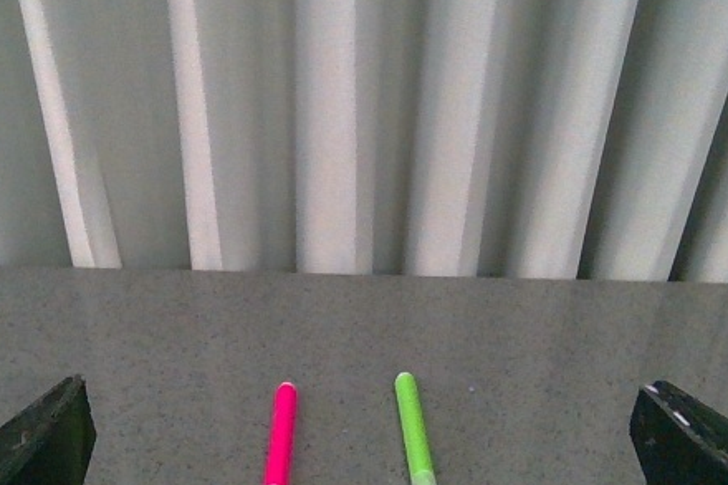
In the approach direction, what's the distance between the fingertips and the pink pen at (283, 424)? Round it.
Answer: 26 centimeters
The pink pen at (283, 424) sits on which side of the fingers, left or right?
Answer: Left
